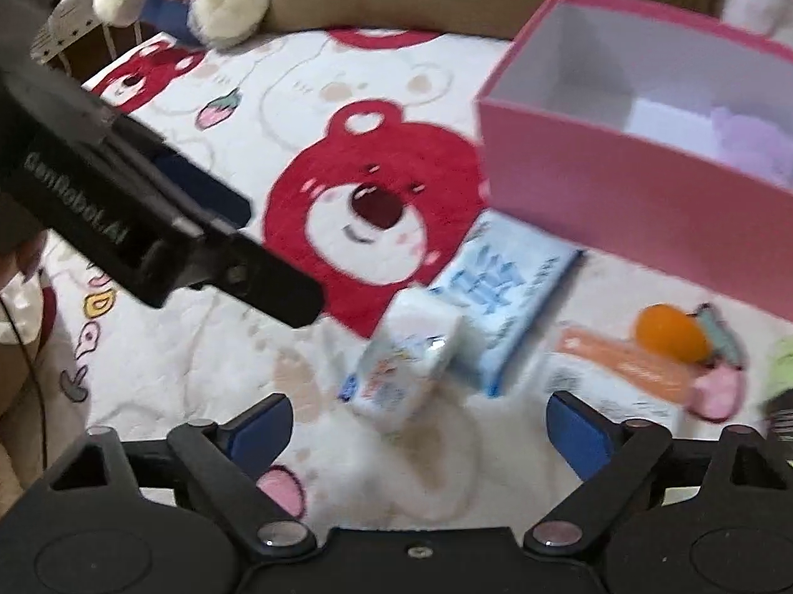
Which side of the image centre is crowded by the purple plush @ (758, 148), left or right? right
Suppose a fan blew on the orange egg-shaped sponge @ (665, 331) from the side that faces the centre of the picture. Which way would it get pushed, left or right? right
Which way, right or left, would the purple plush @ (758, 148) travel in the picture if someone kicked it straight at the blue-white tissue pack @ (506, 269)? left
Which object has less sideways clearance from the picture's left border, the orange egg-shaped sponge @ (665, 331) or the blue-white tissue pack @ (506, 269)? the blue-white tissue pack
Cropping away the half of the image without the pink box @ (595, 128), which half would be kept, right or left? right
